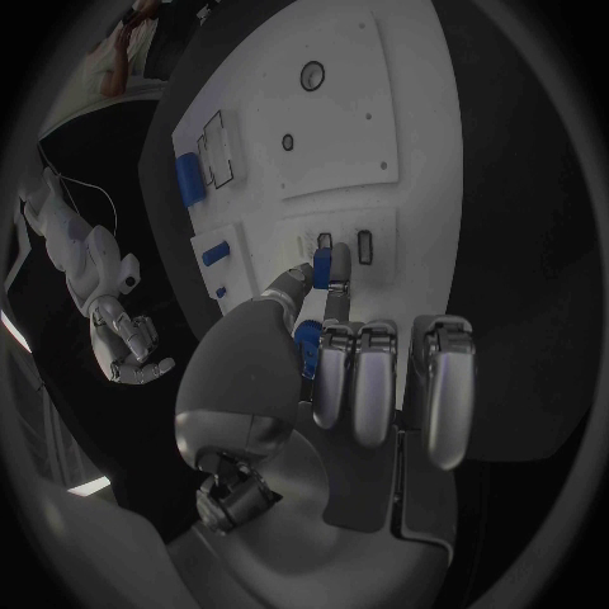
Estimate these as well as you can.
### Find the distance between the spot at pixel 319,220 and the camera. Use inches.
5.5 inches from the camera.

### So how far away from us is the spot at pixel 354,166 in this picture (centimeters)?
Its depth is about 10.6 centimeters.

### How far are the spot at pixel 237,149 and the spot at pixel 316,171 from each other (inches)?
Best guess: 3.8 inches.

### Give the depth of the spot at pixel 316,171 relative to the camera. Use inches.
About 4.8 inches.

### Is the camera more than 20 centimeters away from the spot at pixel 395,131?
nope

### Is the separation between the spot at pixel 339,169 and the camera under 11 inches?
yep

